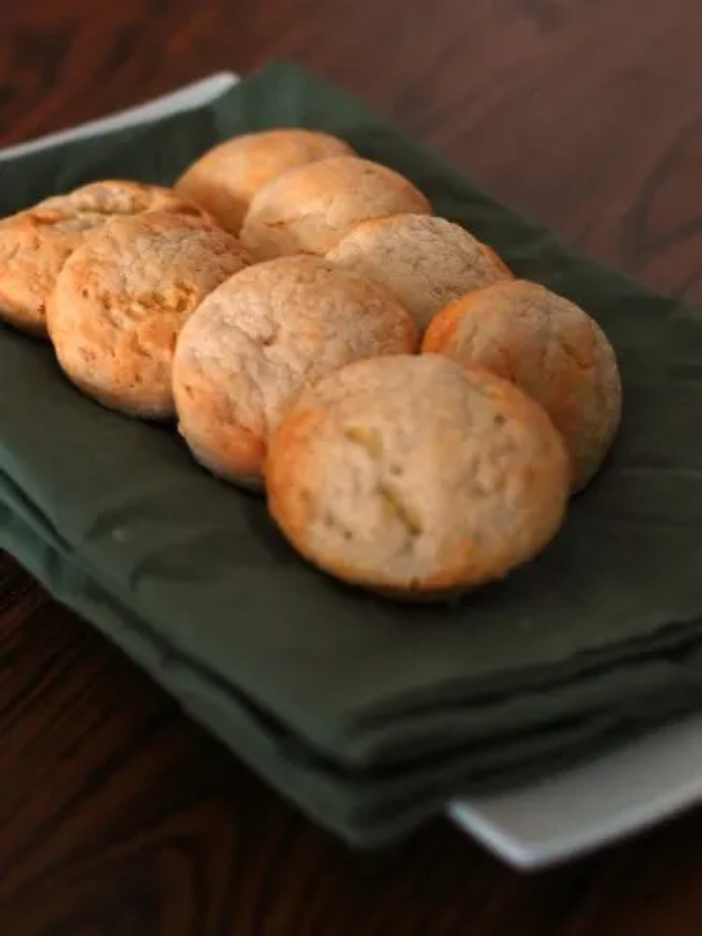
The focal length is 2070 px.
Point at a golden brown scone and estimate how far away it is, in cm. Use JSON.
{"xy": [416, 474], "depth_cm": 44.5}
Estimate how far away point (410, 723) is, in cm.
41.5
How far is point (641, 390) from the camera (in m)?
0.544
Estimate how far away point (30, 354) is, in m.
0.537
